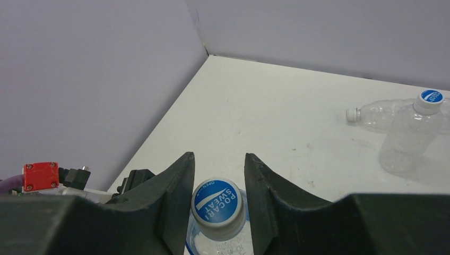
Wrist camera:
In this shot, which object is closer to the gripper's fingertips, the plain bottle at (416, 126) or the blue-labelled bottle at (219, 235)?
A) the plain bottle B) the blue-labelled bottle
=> B
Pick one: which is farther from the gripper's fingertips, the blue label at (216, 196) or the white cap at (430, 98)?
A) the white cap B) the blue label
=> A
